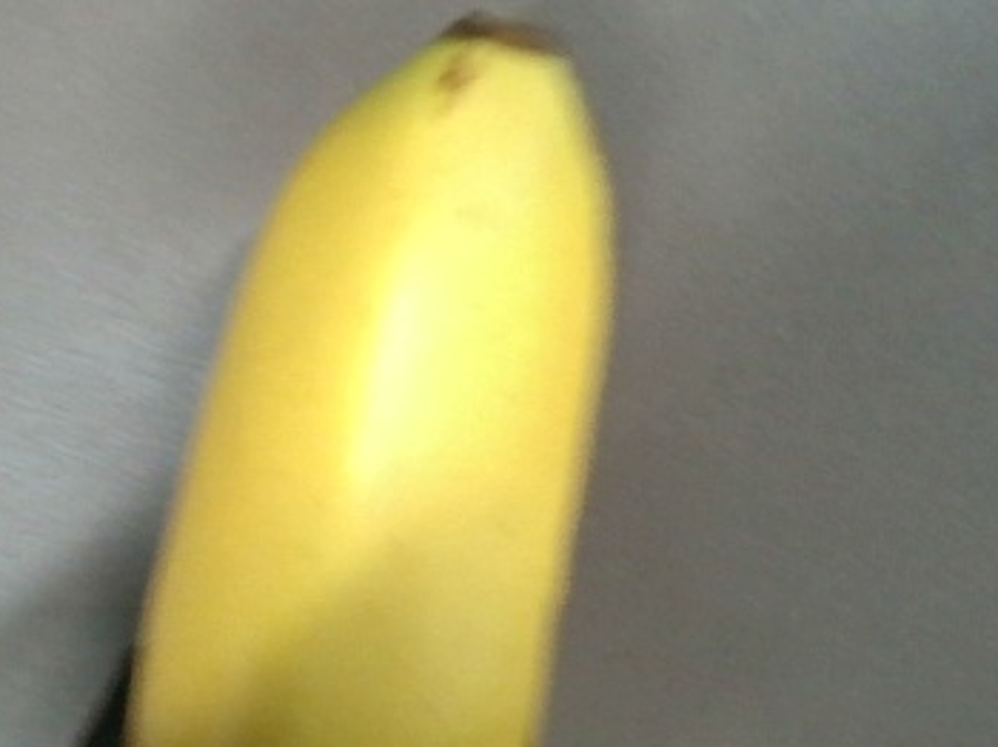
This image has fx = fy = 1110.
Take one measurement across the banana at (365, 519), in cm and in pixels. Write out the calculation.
Actual span ≈ 4.2 cm
Endpoints: (179, 488), (569, 555)
Span in pixels = √((569 − 179)² + (555 − 488)²) = 396 px
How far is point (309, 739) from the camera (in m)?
0.10
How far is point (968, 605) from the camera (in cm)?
16.1
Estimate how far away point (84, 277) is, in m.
0.16
